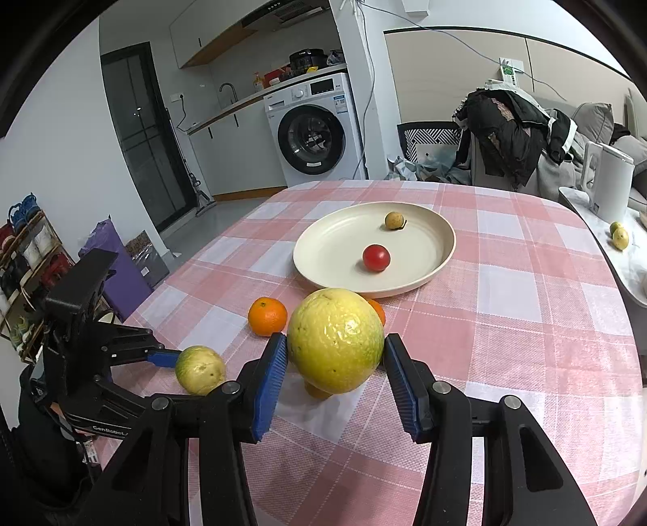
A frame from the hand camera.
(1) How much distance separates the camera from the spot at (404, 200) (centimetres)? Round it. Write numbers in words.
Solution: Forty-two centimetres
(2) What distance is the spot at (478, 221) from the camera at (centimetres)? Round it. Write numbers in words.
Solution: Thirty-two centimetres
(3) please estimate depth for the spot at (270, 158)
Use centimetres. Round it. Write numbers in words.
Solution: One hundred seventy-three centimetres
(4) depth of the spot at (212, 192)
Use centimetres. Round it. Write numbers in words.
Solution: Two hundred thirty-two centimetres
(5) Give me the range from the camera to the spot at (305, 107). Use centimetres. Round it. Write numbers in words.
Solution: One hundred twenty-one centimetres
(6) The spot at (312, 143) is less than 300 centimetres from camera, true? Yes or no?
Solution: Yes
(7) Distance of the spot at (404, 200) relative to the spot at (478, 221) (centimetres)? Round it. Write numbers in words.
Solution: Fourteen centimetres
